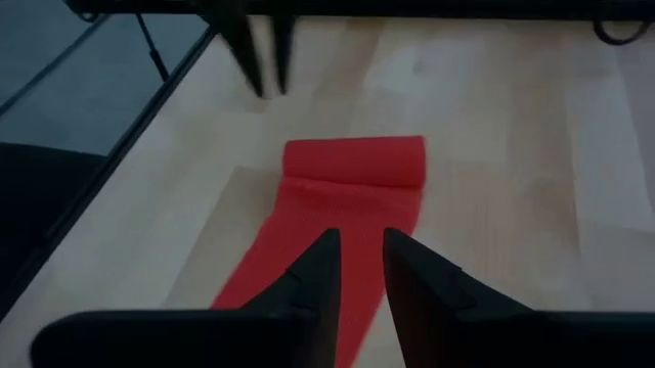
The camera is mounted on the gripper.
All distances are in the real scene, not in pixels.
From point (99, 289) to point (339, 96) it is 253 mm.
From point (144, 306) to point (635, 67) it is 438 mm.
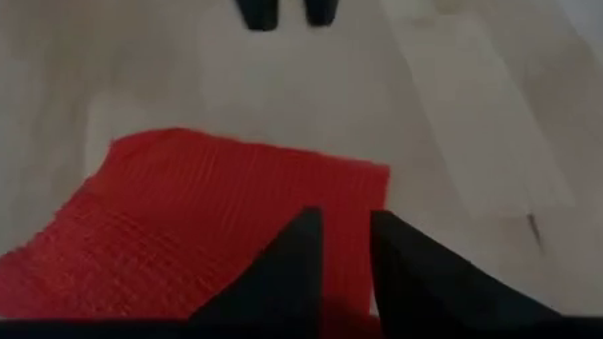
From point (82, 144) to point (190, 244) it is 56 mm.
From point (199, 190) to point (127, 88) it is 52 mm.
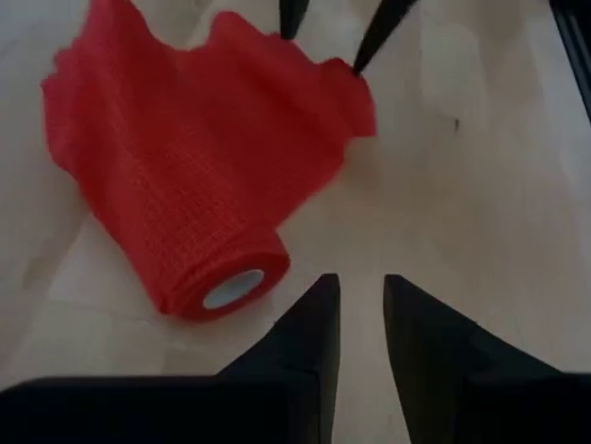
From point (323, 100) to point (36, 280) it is 125 mm.
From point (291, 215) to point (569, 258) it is 133 mm.
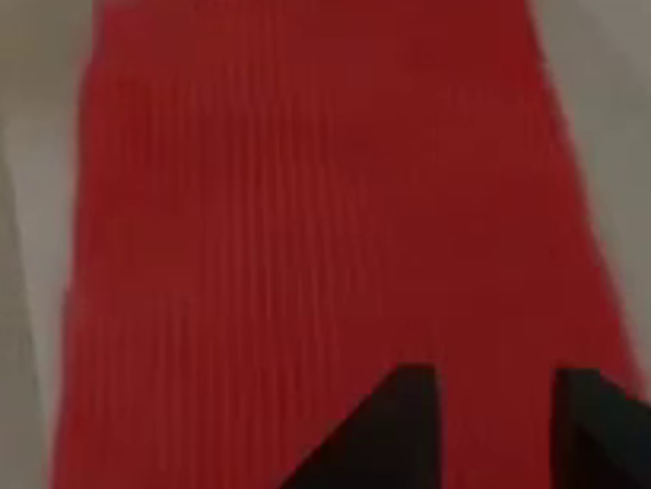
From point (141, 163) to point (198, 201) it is 18 mm.
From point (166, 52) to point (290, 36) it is 29 mm.
